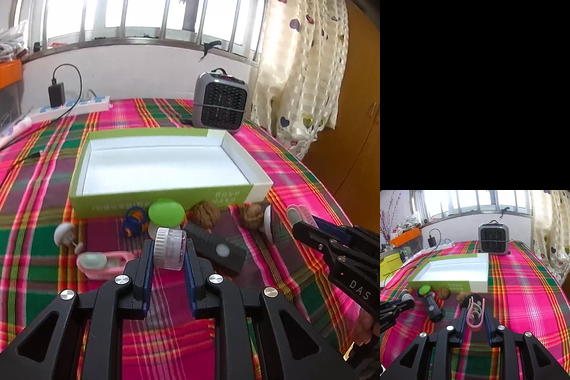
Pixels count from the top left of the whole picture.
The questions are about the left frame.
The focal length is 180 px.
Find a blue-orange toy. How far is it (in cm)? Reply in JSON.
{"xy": [134, 222], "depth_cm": 16.6}
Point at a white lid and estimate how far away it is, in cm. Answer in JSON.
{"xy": [170, 249], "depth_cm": 10.4}
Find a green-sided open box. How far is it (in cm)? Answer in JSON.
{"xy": [167, 157], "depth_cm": 27.6}
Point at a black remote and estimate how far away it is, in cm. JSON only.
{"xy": [215, 249], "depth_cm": 15.0}
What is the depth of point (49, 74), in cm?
40.7
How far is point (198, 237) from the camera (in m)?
0.156
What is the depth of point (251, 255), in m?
0.170
